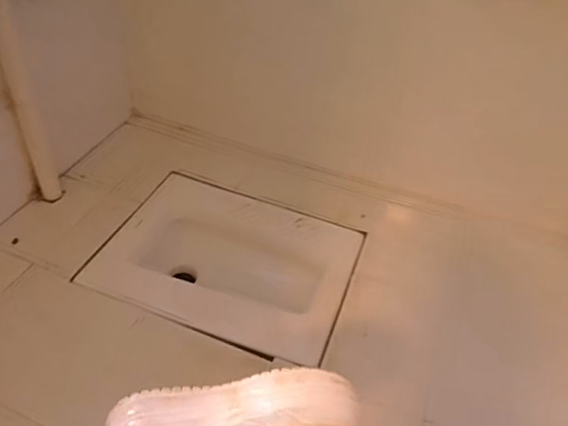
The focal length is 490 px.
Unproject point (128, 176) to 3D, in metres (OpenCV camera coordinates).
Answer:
(-0.455, -0.108, 1.412)

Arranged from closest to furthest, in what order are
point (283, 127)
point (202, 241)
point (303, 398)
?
point (303, 398) → point (202, 241) → point (283, 127)

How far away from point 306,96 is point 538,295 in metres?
0.84

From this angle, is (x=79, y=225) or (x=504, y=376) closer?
(x=504, y=376)

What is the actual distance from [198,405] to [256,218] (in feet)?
2.92

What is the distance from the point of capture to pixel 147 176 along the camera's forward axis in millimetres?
1436

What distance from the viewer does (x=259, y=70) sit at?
1.51 m

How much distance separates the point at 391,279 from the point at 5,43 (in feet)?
3.33

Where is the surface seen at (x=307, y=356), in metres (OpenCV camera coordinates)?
(0.047, 0.292, 0.998)

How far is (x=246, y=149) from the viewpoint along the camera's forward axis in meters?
1.57

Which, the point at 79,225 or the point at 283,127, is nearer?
the point at 79,225

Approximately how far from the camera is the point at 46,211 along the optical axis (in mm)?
1254

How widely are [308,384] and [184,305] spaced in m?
0.67

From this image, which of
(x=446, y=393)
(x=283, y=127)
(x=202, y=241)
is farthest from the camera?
(x=283, y=127)

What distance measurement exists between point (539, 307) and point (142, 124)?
121.3 centimetres

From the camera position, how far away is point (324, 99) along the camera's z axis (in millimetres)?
1498

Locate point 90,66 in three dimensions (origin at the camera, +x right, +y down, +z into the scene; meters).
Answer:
(-0.532, -0.403, 1.323)

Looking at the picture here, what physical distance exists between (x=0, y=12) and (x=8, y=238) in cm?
51.3

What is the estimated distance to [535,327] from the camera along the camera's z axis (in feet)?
3.73

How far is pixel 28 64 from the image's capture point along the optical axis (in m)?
1.10

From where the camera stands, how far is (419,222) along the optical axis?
1319mm

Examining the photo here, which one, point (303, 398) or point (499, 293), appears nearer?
point (303, 398)

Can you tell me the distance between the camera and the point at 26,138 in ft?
3.82
